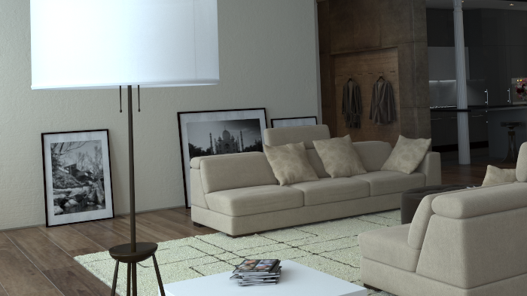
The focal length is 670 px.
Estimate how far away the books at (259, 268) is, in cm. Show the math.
Opposite edges: (235, 267), (279, 265)
Real size: about 26.7 cm
Size in the image = sqrt((279 - 235)^2 + (267 - 265)^2) = 44 px
Depth = focal length * real size / size in the image = 670 * 26.7 / 44 = 406.6 cm
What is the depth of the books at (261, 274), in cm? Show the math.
Opposite edges: (241, 279), (280, 271)
Real size: about 24.5 cm
Size in the image = sqrt((280 - 241)^2 + (279 - 271)^2) = 40 px
Depth = focal length * real size / size in the image = 670 * 24.5 / 40 = 410.4 cm
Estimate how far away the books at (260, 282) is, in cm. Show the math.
Opposite edges: (238, 283), (277, 281)
Real size: about 23.9 cm
Size in the image = sqrt((277 - 238)^2 + (283 - 281)^2) = 39 px
Depth = focal length * real size / size in the image = 670 * 23.9 / 39 = 410.6 cm
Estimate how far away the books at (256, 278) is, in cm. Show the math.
Opposite edges: (238, 282), (280, 276)
Real size: about 25.9 cm
Size in the image = sqrt((280 - 238)^2 + (282 - 276)^2) = 42 px
Depth = focal length * real size / size in the image = 670 * 25.9 / 42 = 413.2 cm
